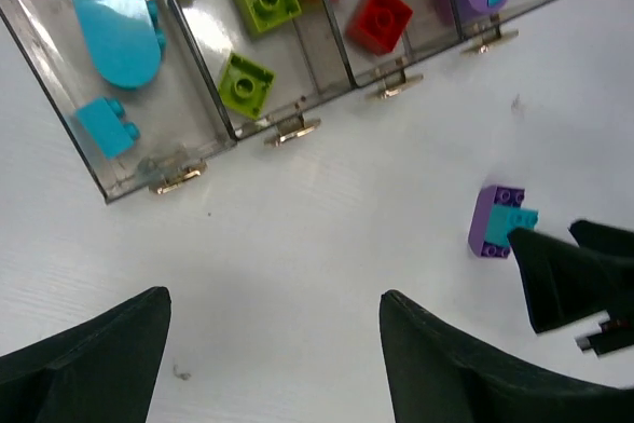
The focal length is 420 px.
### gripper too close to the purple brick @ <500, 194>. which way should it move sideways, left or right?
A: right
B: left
B

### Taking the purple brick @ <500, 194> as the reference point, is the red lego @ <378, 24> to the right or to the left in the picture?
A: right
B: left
B

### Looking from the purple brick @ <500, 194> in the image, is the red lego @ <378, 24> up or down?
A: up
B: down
A

